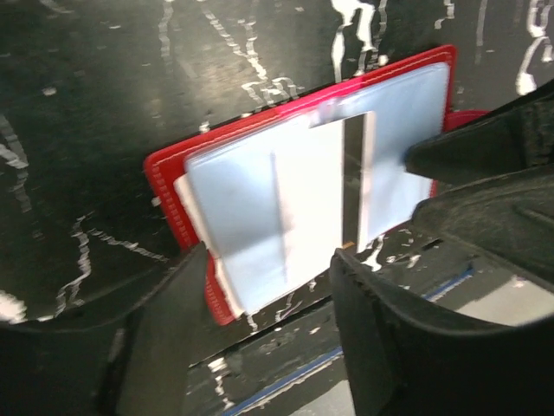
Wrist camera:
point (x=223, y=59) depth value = 4.9 in.
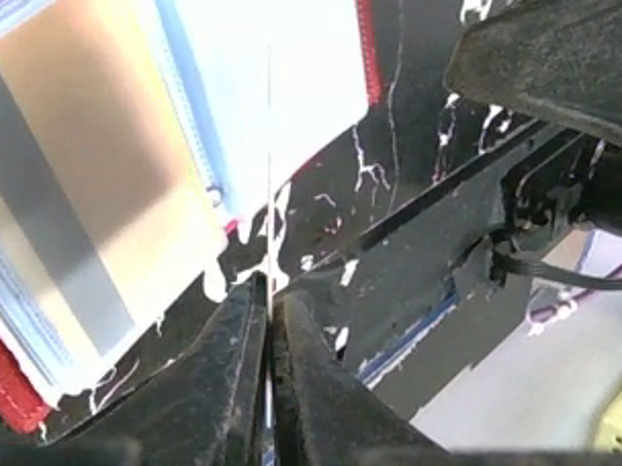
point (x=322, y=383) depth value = 3.8 in.
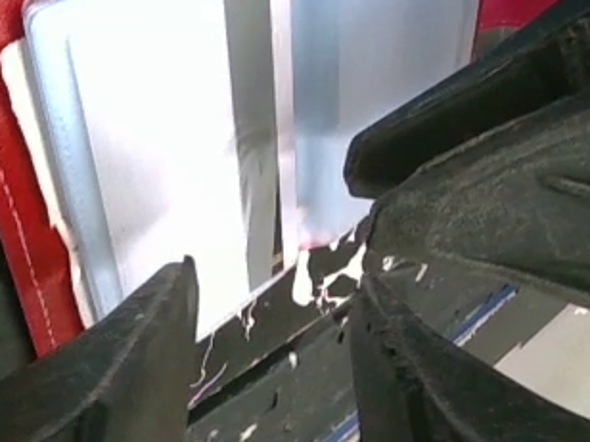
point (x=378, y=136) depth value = 6.7 in.
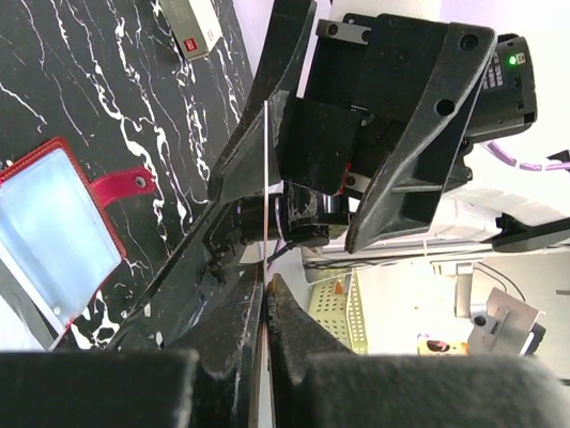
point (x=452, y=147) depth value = 8.1 in.
